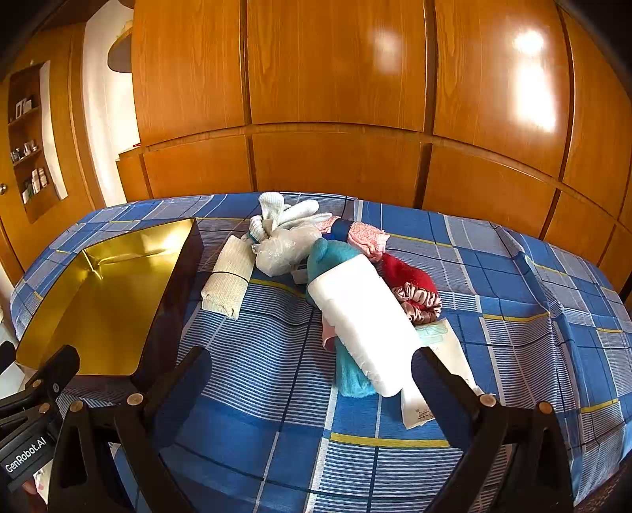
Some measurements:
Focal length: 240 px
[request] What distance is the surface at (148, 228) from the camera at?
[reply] 330 mm
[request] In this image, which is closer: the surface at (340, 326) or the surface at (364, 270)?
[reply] the surface at (340, 326)
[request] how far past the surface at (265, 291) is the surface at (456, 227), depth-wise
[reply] 123 mm
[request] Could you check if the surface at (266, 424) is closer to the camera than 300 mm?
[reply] yes
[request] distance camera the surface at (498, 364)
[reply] 190 mm
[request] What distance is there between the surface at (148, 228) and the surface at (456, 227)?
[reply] 552 mm
